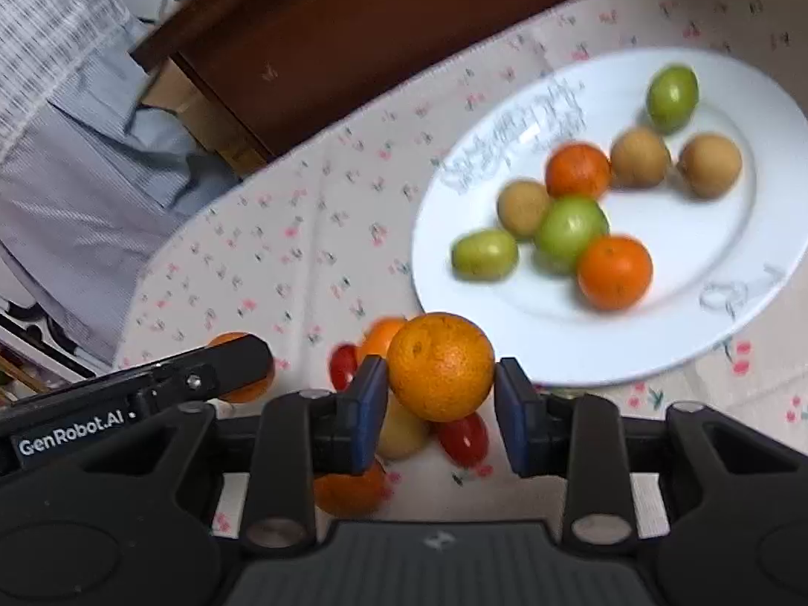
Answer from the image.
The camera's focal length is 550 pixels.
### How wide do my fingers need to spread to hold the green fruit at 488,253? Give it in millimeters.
31 mm

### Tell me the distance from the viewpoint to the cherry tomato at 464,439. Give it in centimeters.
20.9 cm

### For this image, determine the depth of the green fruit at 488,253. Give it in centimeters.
24.8 cm

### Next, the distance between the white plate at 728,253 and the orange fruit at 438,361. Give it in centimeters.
13.3 cm

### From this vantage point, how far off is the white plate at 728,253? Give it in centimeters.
20.1 cm

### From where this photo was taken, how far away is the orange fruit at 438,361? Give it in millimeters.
142 mm

